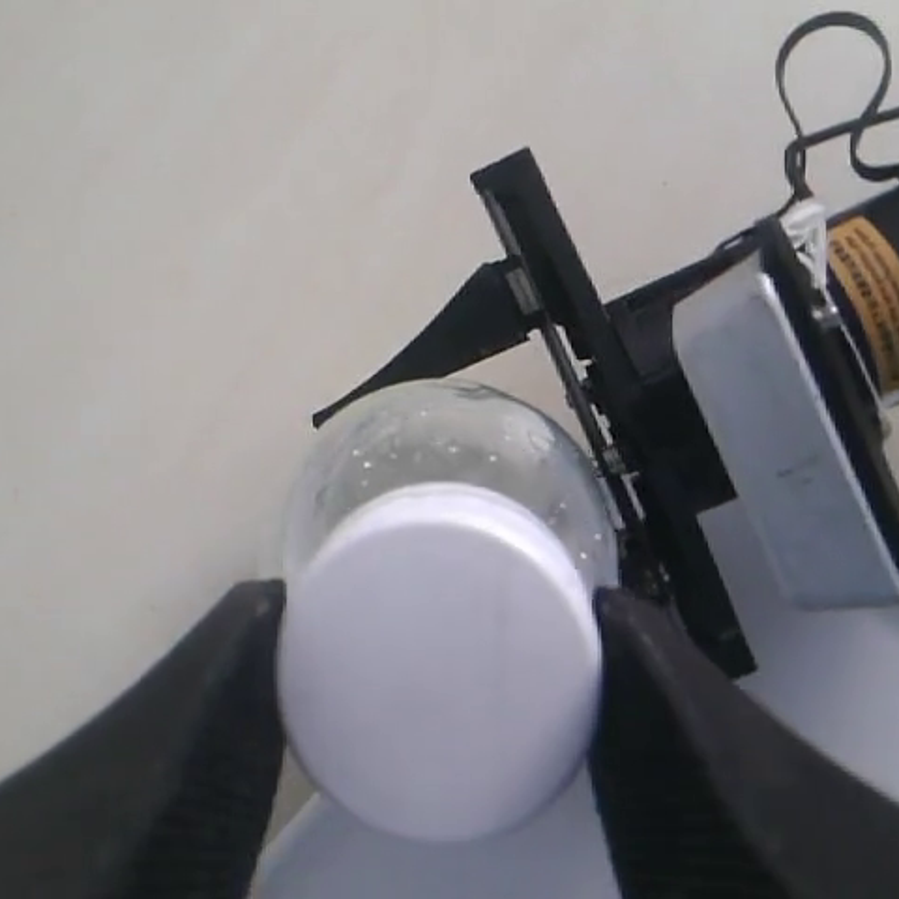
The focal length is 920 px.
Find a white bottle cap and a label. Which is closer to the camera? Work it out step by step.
White bottle cap: pixel (442, 654), depth ≈ 10.1 cm
Label: pixel (871, 272), depth ≈ 23.5 cm
Depths: 10.1 < 23.5
Closer to the camera: white bottle cap
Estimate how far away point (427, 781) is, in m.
0.098
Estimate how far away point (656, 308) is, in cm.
24.3
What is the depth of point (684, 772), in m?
0.084
